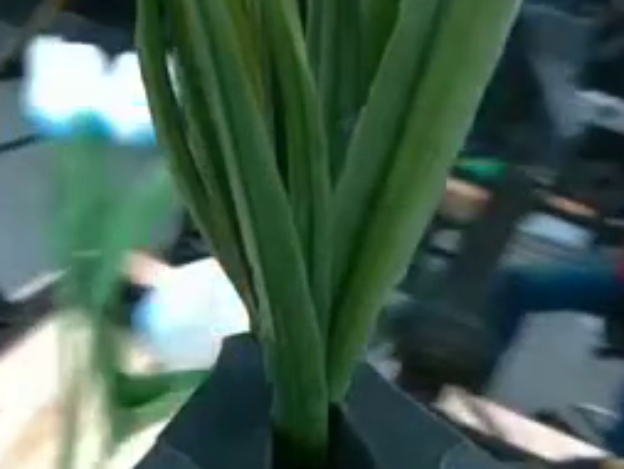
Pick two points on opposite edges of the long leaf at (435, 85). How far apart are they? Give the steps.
Actual size ≈ 1.1 cm
Edge pixels: (379, 65), (477, 100)
Size in the image = √((477 − 379)² + (100 − 65)²) = 104 px
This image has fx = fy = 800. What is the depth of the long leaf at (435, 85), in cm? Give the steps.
Depth = focal length × actual size / size in the image = 800 × 1.1 / 104 = 8.5 cm
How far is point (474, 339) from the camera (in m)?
0.731
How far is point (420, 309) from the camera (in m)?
0.732
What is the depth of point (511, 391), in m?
2.987
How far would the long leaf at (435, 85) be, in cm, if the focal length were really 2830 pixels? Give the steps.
Depth = focal length × actual size / size in the image = 2830 × 1.1 / 104 = 29.9 cm
